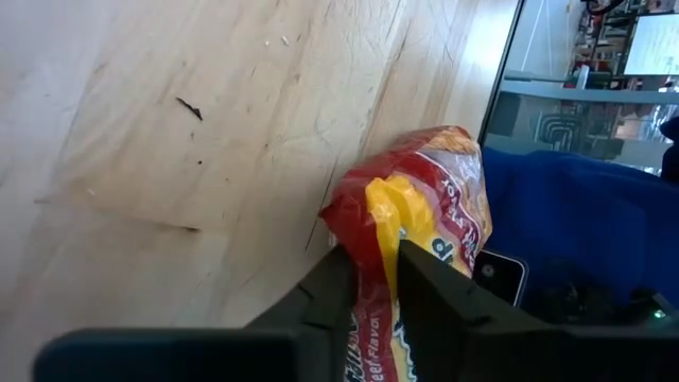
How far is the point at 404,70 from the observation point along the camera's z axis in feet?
0.497

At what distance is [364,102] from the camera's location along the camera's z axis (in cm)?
13.3

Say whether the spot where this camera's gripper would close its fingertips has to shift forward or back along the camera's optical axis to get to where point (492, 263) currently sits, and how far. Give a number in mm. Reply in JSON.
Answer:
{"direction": "forward", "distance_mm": 119}

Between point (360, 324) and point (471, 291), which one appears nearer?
point (471, 291)

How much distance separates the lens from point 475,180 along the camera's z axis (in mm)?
145

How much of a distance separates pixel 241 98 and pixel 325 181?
46mm

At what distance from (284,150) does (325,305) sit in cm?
5.5

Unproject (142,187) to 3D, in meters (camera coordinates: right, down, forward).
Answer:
(-0.044, -0.002, 0.075)

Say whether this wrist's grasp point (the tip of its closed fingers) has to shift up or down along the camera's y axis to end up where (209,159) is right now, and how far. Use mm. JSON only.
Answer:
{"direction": "up", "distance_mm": 28}

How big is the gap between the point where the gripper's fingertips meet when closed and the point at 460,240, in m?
0.038

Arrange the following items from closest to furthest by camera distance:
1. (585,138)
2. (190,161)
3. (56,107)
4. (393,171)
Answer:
1. (56,107)
2. (190,161)
3. (393,171)
4. (585,138)

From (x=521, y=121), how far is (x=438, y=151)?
51.93 inches

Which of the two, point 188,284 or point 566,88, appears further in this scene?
point 566,88

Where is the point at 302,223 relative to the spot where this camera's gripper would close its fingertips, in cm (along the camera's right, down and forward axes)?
(-2.4, -0.9, 1.1)

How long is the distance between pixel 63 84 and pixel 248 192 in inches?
1.91

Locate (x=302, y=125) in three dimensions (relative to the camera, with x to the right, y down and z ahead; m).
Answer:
(-0.013, -0.022, 0.110)

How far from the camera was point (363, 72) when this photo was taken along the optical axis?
0.129 metres

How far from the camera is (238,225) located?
0.322 feet

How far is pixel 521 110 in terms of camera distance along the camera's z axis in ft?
4.162

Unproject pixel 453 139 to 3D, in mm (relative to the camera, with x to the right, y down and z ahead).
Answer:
(48, -23, 147)

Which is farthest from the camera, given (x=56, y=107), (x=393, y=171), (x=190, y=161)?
(x=393, y=171)

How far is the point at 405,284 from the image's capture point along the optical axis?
9.1 centimetres

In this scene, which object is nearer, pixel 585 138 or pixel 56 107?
pixel 56 107

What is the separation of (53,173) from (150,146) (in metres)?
0.018

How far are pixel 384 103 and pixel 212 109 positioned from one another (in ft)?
0.264

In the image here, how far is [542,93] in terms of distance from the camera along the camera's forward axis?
1.232m

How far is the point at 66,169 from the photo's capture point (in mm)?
63
